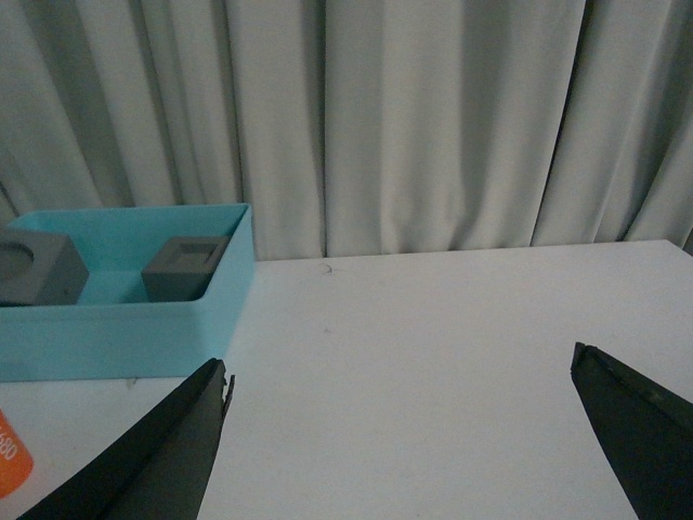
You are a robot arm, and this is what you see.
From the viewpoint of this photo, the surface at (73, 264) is 52.3 cm away.
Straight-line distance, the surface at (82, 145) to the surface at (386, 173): 40.5 cm.
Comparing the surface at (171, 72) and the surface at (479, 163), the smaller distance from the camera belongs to the surface at (171, 72).
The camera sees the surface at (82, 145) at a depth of 56.7 cm.
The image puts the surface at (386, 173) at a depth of 58.0 cm.
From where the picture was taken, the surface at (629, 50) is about 49.7 cm away.
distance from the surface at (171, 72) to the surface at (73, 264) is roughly 26.2 cm
